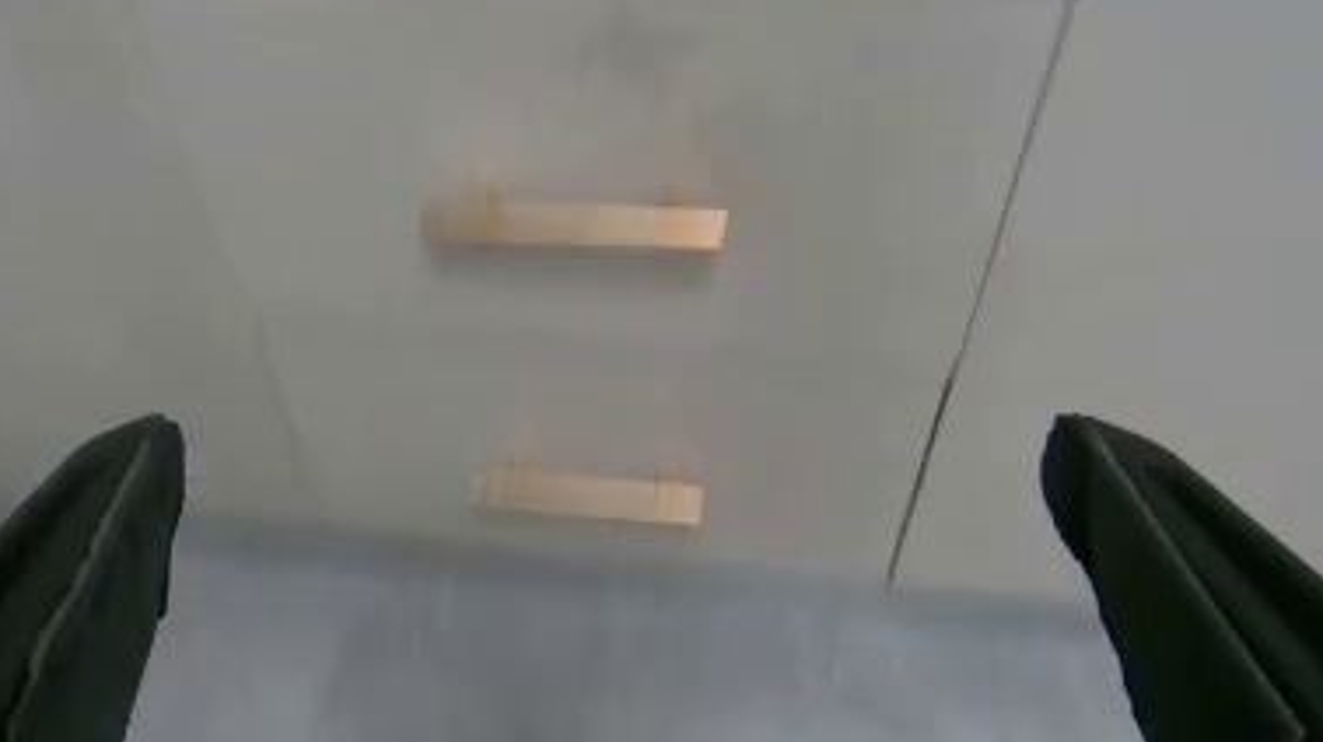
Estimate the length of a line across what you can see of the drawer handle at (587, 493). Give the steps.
Real span ≈ 15.1 cm
Edge pixels: (478, 483), (701, 504)
Apparent span = √((701 − 478)² + (504 − 483)²) = 224 px
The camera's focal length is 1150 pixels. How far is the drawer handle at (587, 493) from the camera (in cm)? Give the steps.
Distance = focal length × real span / apparent span = 1150 × 15.1 / 224 = 77.5 cm
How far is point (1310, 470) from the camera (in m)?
0.65
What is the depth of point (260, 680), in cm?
86.8
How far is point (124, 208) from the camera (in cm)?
61.6
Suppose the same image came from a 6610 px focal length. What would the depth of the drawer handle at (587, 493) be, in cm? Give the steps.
Distance = focal length × real span / apparent span = 6610 × 15.1 / 224 = 445.6 cm
